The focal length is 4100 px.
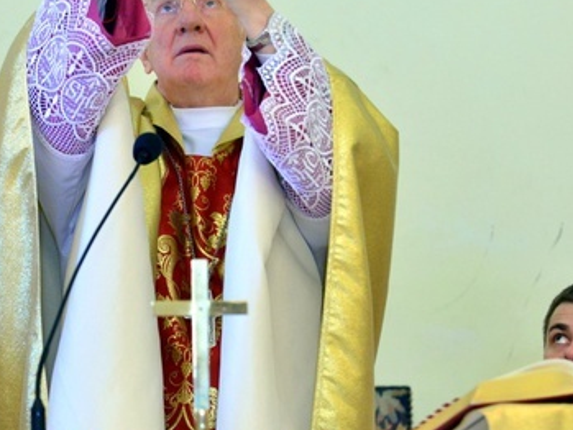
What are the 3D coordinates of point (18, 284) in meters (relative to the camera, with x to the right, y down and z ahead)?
(-0.49, 0.13, 7.50)

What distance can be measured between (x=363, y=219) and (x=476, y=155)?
9.78ft

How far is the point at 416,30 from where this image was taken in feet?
35.3

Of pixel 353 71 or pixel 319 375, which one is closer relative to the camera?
pixel 319 375

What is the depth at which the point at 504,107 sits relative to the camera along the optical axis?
1071 cm

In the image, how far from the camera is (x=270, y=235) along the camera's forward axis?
7.68 m

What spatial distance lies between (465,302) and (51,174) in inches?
119

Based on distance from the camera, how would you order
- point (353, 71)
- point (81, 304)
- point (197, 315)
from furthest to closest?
point (353, 71)
point (81, 304)
point (197, 315)

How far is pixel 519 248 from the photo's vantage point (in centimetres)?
1063

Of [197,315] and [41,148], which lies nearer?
[197,315]

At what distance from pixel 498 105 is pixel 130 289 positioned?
11.3ft

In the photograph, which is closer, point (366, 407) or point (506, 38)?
point (366, 407)

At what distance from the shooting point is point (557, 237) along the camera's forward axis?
1063 centimetres

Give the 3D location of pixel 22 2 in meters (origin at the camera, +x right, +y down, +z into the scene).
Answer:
(-0.69, -0.56, 10.70)

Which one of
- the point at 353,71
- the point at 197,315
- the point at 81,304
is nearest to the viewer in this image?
the point at 197,315

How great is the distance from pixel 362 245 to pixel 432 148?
3.17 metres

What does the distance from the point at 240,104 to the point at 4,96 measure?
0.98m

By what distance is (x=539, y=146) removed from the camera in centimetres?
1069

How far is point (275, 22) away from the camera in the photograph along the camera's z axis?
762cm

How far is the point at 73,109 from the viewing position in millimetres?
7539

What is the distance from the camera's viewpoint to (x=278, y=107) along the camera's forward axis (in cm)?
753

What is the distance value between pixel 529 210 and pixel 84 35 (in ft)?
11.0

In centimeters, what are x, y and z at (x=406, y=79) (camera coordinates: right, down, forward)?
(31, -35, 1073)
